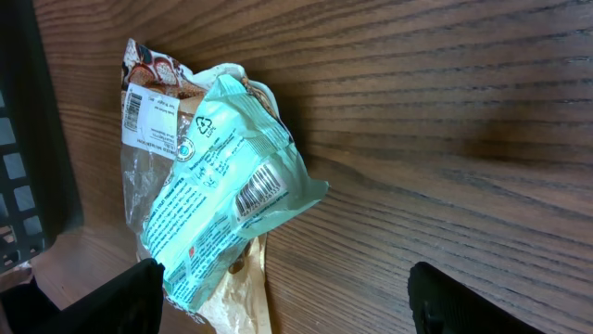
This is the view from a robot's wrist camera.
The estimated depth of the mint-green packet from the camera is 15 cm.
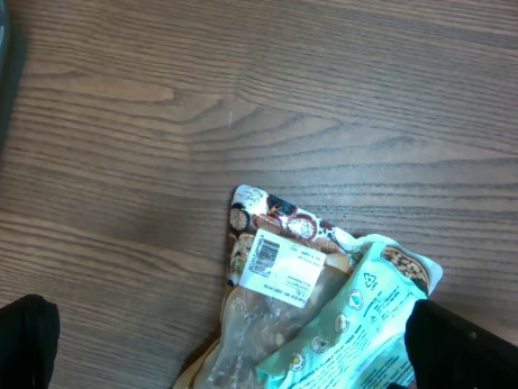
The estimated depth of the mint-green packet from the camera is 22 cm.
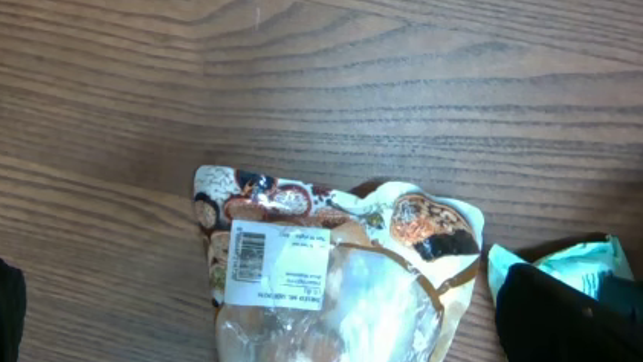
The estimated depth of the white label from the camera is 24 cm.
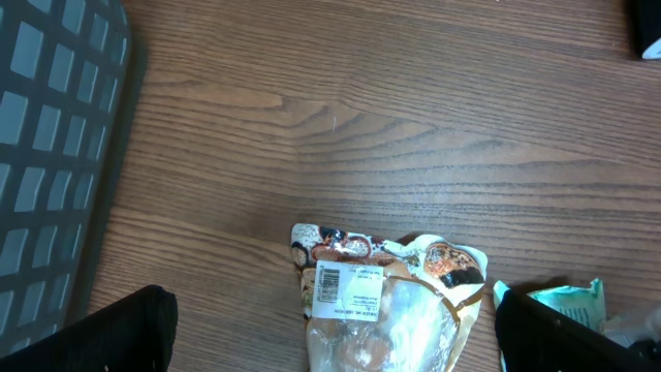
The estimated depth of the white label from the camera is 24 cm.
